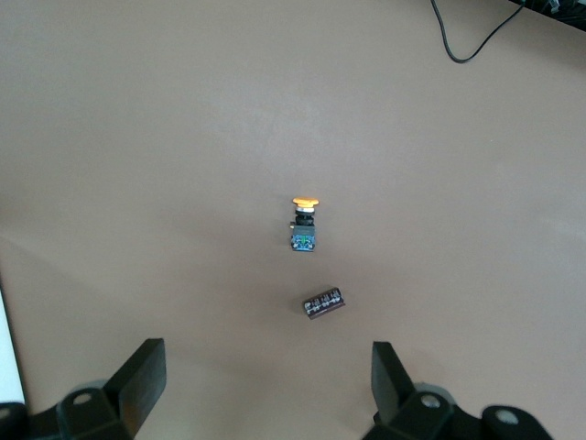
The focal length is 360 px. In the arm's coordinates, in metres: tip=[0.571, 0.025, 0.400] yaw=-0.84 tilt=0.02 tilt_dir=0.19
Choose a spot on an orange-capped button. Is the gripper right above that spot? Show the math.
Orange-capped button: at (303, 225)
Where the gripper would land: (283, 233)
Error right in the picture ≈ 0.031 m
Error up in the picture ≈ 0.017 m
Picture right, in the arm's axes = (cos(yaw), sin(yaw)) = (cos(-0.84), sin(-0.84)) = (0.667, -0.745)
Picture up, in the arm's axes = (-sin(yaw), cos(yaw)) = (0.745, 0.667)
Move = error right · picture right + error up · picture up = 0.031 · (0.667, -0.745) + 0.017 · (0.745, 0.667) = (0.033, -0.012) m
Target = tip + move = (0.571, 0.025) + (0.033, -0.012) = (0.604, 0.013) m
Length of the move = √(0.033² + (-0.012)²) = 0.035 m
Lined up (within 0.02 m)? 0.035 ≥ 0.02, so no
